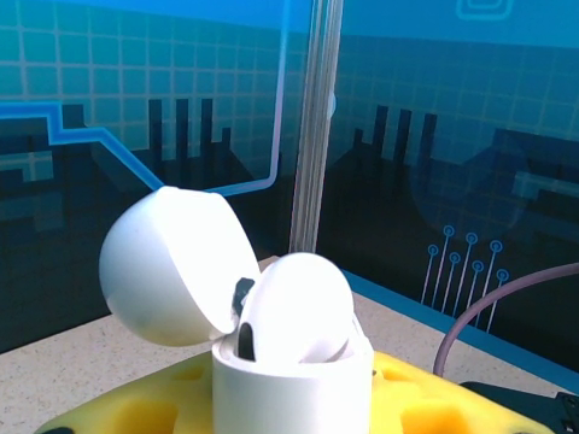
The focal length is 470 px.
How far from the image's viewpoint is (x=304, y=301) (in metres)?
0.062

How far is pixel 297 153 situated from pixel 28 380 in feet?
1.797

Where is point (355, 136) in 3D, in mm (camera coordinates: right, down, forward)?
(113, -139, 810)

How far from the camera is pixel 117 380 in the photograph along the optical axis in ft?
1.751

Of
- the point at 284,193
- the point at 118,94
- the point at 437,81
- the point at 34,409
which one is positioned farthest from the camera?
the point at 284,193

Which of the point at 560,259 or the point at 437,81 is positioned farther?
the point at 437,81

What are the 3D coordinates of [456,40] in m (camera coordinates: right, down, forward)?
(0.237, -0.251, 0.661)

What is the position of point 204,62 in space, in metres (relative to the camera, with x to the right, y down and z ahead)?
(-0.121, -0.220, 0.661)

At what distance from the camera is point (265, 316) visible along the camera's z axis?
0.060 m

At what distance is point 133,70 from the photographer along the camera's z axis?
586 mm

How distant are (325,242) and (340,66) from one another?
32.6 cm

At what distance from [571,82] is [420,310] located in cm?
39.8

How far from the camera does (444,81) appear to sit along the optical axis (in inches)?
26.95

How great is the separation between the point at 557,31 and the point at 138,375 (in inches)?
25.86

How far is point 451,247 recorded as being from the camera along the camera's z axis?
728mm

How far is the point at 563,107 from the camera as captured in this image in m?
0.588

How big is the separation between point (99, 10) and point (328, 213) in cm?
51.4

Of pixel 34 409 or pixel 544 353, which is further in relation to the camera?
pixel 544 353

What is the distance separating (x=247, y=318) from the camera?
61 millimetres

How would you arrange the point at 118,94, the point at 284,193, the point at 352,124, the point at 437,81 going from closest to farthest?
the point at 118,94, the point at 437,81, the point at 352,124, the point at 284,193

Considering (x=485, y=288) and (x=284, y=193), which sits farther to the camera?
(x=284, y=193)

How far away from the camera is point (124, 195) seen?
0.628m

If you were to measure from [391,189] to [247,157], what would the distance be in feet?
0.800
